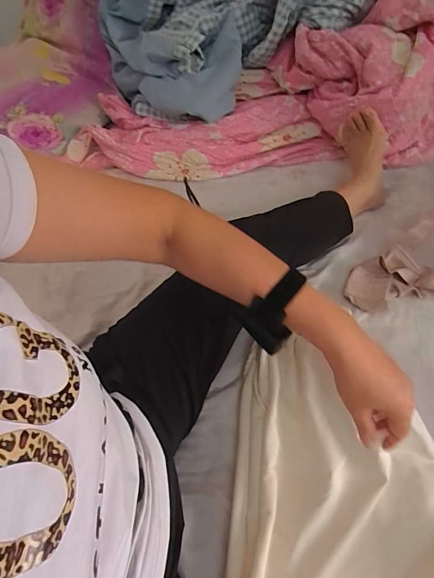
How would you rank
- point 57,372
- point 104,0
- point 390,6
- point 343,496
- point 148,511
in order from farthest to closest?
point 104,0
point 390,6
point 343,496
point 148,511
point 57,372

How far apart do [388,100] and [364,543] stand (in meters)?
0.722

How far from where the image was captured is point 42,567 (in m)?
0.181

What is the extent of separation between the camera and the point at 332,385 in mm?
487

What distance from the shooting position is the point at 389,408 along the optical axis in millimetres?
333

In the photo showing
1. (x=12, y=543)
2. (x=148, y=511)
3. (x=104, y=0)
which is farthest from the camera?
(x=104, y=0)

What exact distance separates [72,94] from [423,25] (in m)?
0.783

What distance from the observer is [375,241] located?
0.660 meters

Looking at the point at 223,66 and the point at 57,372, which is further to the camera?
the point at 223,66

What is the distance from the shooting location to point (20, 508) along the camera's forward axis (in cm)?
17.4

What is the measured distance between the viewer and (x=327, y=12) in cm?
66.7

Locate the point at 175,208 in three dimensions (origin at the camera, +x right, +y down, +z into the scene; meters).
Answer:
(-0.037, -0.076, 0.326)

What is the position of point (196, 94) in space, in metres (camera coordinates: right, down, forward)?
(-0.043, -0.430, 0.753)

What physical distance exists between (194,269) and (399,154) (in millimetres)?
639

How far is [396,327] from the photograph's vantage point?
0.576 meters

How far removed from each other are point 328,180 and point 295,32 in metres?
0.308

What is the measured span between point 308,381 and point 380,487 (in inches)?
6.01

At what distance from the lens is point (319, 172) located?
2.582ft

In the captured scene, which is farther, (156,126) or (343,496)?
(156,126)

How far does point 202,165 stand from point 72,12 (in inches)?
20.50

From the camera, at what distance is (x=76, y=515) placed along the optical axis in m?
0.206

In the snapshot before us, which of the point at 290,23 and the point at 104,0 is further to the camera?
the point at 104,0

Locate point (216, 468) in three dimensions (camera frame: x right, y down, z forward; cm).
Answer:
(0.3, 25.2, 51.7)
